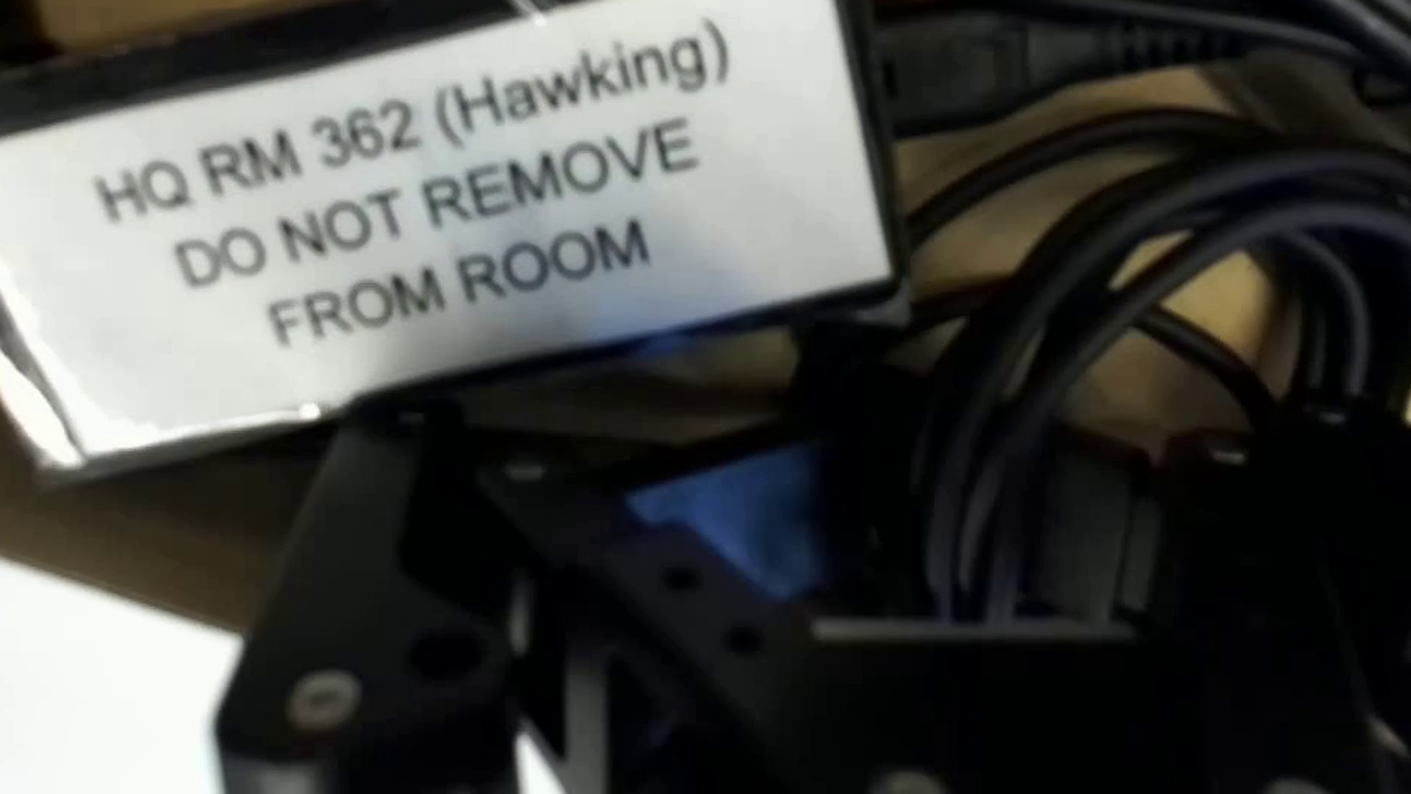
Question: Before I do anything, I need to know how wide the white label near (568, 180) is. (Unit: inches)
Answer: 1.5

